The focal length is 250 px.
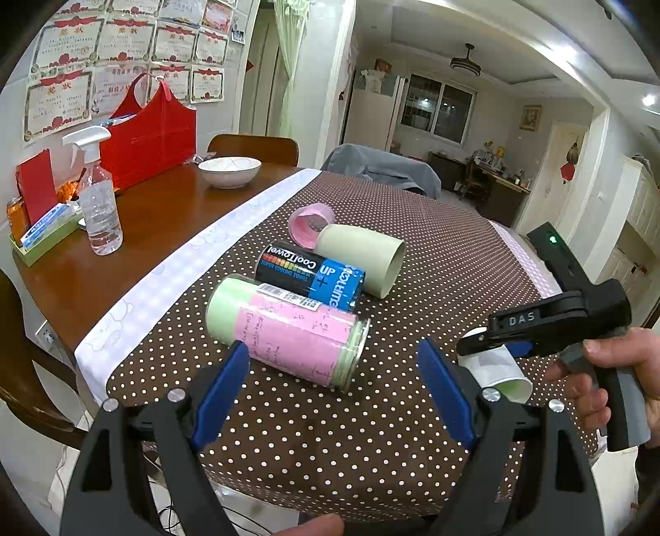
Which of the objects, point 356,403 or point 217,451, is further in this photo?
point 356,403

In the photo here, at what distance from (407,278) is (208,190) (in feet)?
1.65

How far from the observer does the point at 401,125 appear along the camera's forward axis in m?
4.18

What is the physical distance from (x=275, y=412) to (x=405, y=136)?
17.082 feet

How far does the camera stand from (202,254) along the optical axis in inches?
13.30

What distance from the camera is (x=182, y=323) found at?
0.24m

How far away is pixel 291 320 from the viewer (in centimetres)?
19.0

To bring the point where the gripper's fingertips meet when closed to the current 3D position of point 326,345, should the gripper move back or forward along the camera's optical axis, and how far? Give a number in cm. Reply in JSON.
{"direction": "forward", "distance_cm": 5.2}

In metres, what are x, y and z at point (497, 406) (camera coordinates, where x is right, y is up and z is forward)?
(0.054, -0.042, 0.062)

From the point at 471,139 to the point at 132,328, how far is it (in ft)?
17.94

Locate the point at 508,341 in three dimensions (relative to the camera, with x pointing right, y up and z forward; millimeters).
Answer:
(145, -54, 168)

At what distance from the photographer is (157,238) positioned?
1.159 feet

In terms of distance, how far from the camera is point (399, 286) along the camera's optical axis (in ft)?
1.17

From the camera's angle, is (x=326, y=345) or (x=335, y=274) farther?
(x=335, y=274)

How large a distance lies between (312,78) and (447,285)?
2.34 metres

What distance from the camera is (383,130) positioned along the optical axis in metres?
3.28

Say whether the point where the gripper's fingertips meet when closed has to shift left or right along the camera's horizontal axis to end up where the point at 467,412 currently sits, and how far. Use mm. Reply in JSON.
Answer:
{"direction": "right", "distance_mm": 44}

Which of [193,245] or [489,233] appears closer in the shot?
[193,245]

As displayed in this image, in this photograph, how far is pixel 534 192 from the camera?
9.242 feet

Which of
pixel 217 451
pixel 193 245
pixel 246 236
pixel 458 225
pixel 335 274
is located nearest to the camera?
pixel 217 451

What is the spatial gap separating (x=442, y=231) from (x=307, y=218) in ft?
1.18

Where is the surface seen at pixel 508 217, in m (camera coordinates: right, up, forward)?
(2.836, 0.949, 3.283)

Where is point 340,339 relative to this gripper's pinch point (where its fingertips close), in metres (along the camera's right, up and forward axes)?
(0.007, -0.012, 0.053)

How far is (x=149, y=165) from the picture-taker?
590 mm

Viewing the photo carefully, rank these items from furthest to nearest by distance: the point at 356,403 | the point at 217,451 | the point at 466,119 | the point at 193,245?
the point at 466,119 → the point at 193,245 → the point at 356,403 → the point at 217,451

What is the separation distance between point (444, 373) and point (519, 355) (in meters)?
0.21

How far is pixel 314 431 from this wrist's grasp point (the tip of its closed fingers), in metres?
0.10
